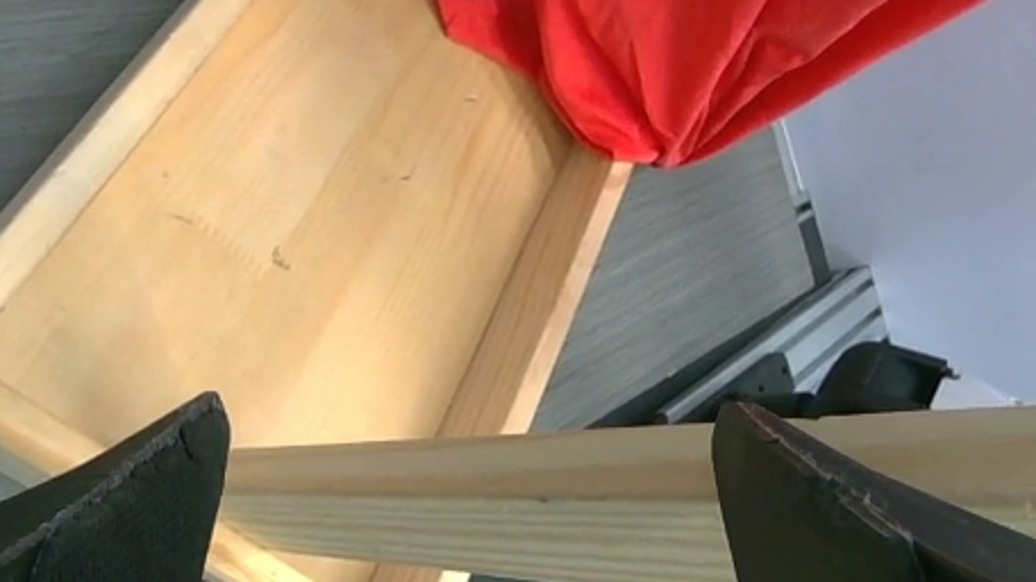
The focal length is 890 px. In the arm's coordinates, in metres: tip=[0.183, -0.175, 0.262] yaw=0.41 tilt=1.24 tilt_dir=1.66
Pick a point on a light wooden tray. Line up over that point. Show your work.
Light wooden tray: at (319, 217)
Going straight down, the gripper lands at: (29, 460)
Gap right in the picture: about 0.115 m
Gap up in the picture: about 0.119 m
Picture right, in the arm's axes = (cos(yaw), sin(yaw)) = (cos(0.41), sin(0.41)) = (0.917, 0.399)
Picture up, in the arm's axes = (-sin(yaw), cos(yaw)) = (-0.399, 0.917)
Move = gap right * picture right + gap up * picture up = 0.115 * (0.917, 0.399) + 0.119 * (-0.399, 0.917) = (0.058, 0.155) m
Target = tip + move = (0.183, -0.175) + (0.058, 0.155) = (0.241, -0.020) m
Length of the move = sqrt(0.058^2 + 0.155^2) = 0.165 m
Lined up already (within 0.02 m)? 0.165 >= 0.02, so no
